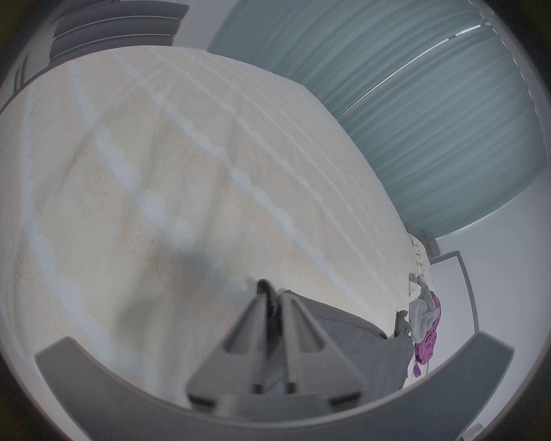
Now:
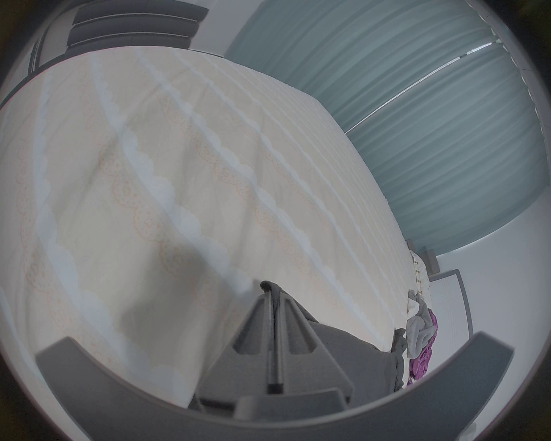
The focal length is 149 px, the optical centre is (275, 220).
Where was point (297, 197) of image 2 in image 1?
[277, 176]
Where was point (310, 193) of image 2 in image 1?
[292, 173]
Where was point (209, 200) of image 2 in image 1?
[176, 181]
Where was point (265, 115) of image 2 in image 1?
[243, 100]
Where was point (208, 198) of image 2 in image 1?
[175, 179]
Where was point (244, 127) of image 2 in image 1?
[218, 111]
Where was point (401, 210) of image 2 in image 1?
[398, 193]
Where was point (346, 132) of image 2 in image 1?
[337, 117]
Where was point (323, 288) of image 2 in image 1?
[310, 271]
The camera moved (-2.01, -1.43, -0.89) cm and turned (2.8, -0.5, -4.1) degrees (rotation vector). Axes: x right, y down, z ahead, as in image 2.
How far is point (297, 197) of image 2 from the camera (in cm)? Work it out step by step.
In image 1: (277, 176)
Lens distortion: small
Corrected for the turn = (277, 176) rotated by (-2.8, 0.5, 4.1) degrees = (281, 184)
Parallax in x = 281 - 297 = -16 px
Pixels from centre = 281 - 275 = 6 px
Depth = (focal length · move right - pixels from centre · move ahead) / parallax = (149 · (-2.01) - 6 · (-0.89)) / (-16) = (-299.49 - (-5.34)) / (-16) = -294.15 / (-16) = 18.4 cm
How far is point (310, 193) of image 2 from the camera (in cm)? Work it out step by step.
In image 1: (292, 173)
Lens distortion: small
Corrected for the turn = (292, 173) rotated by (-2.8, 0.5, 4.1) degrees = (296, 182)
Parallax in x = 296 - 310 = -14 px
Pixels from centre = 296 - 275 = 21 px
Depth = (focal length · move right - pixels from centre · move ahead) / parallax = (149 · (-2.01) - 21 · (-0.89)) / (-14) = (-299.49 - (-18.69)) / (-14) = -280.8 / (-14) = 20.1 cm
